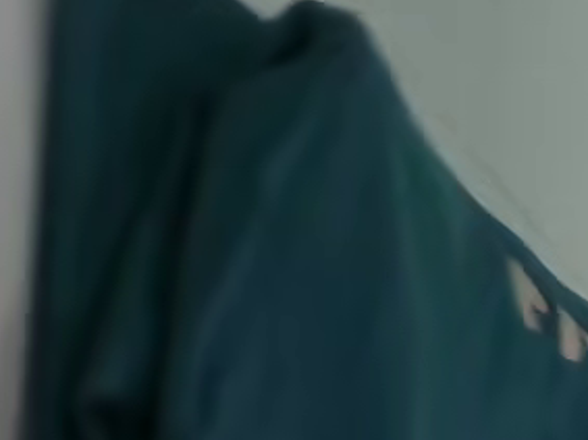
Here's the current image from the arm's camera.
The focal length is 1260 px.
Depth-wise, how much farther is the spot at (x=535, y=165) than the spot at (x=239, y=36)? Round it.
20 cm
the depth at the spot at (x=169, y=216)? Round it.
28 cm
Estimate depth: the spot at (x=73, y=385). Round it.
25 cm
